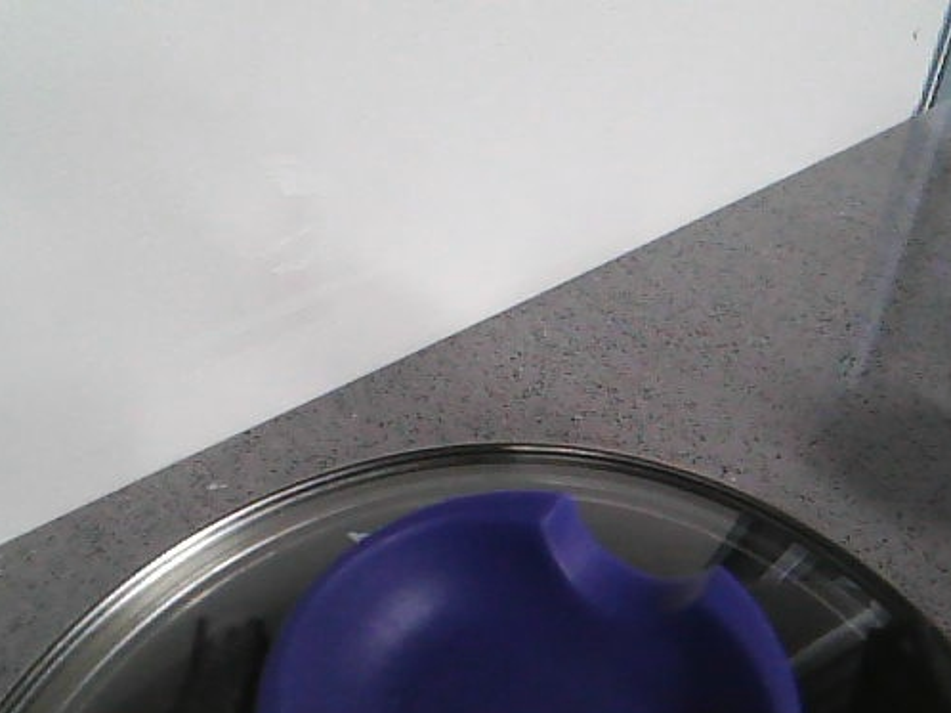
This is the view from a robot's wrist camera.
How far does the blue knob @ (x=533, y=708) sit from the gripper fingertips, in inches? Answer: 0.2
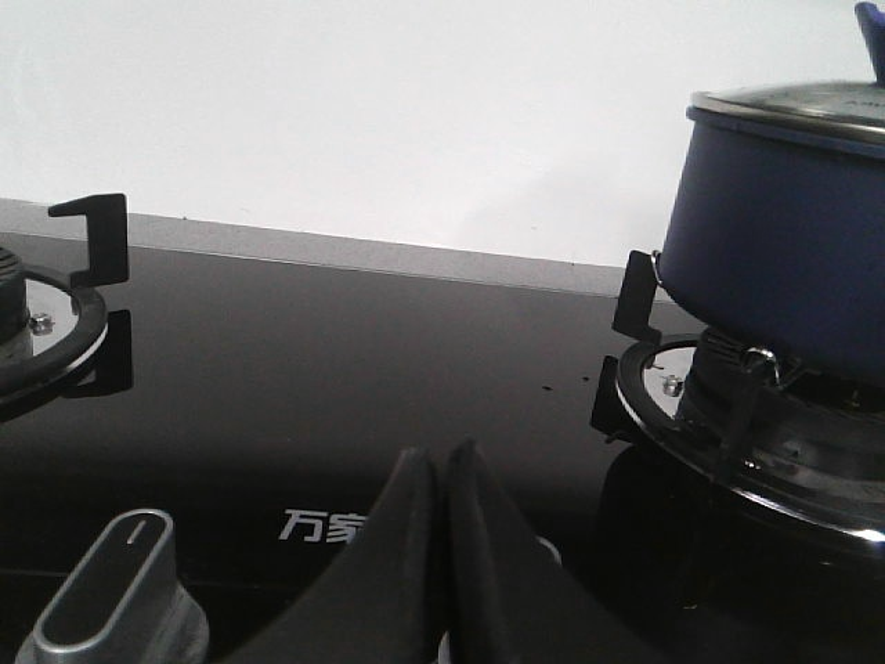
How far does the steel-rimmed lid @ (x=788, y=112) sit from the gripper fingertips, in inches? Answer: 8.3
